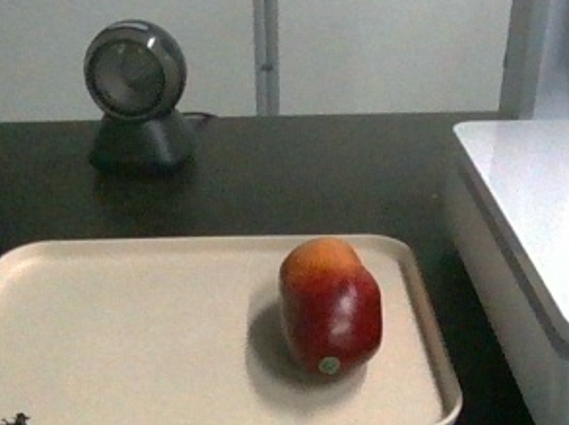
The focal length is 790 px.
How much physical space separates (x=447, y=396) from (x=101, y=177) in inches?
16.63

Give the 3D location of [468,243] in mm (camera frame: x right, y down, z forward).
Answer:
(123, 21, 521)

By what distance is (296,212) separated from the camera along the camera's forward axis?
658mm

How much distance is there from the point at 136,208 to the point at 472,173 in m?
0.295

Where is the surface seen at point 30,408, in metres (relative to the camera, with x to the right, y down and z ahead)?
(-0.143, 0.111, 0.431)

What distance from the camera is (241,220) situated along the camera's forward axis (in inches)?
25.46

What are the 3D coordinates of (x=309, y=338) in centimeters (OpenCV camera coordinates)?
(1.4, 6.9, 42.3)

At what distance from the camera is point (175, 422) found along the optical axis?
0.420 metres

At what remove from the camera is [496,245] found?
0.454 m

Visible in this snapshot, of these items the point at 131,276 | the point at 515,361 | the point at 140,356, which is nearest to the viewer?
the point at 515,361

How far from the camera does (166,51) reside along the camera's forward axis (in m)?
0.716

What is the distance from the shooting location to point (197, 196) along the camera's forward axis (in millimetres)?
689

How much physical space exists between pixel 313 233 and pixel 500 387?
0.221 m

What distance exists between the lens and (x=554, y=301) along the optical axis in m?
0.362

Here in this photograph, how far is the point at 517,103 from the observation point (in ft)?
2.262

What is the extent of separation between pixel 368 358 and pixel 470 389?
2.48 inches

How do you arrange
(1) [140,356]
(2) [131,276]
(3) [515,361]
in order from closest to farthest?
1. (3) [515,361]
2. (1) [140,356]
3. (2) [131,276]

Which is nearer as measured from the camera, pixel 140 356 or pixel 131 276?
pixel 140 356

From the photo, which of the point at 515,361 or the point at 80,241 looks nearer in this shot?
the point at 515,361

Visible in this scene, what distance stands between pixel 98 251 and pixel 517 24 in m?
0.397

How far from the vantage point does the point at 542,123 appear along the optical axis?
22.69 inches

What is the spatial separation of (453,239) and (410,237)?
3.3cm

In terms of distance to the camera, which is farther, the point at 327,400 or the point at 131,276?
the point at 131,276
